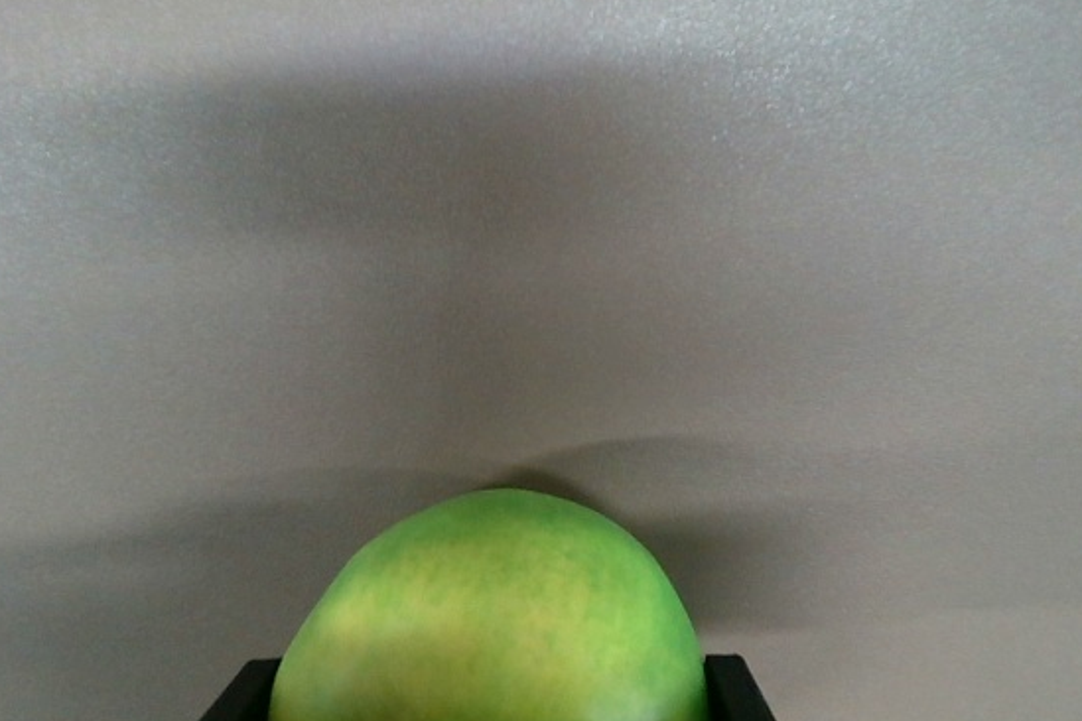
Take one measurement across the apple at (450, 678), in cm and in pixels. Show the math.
Real size ≈ 7.2 cm
Edge pixels: (276, 678), (702, 678)
Apparent size = 702 - 276 = 426 px
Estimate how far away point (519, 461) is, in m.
0.16
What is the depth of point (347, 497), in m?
0.17
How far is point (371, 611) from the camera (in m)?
0.12
